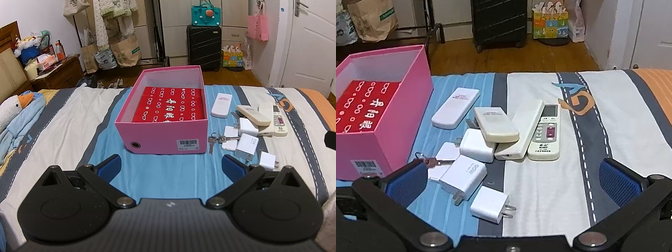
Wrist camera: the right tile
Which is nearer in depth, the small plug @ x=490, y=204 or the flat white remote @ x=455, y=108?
small plug
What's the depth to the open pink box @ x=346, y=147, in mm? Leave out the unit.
334
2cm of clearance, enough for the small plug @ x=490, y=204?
No
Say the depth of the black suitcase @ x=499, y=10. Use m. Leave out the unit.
1.625
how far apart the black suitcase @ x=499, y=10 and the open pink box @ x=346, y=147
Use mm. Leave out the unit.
1452
